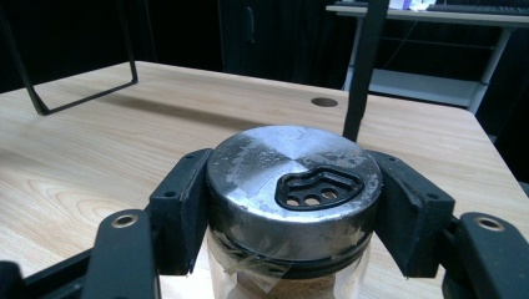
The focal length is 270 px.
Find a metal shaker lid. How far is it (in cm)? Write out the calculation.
Position in the image: (295, 177)
Opposite edges: (212, 193), (378, 193)
Apparent size = 378 - 212 = 166 px
Actual size ≈ 4.5 cm
Distance from the camera = focal length * actual size / apparent size = 270 * 4.5 / 166 = 7.3 cm
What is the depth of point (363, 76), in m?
0.207
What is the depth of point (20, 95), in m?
0.493
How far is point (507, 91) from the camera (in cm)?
149.2
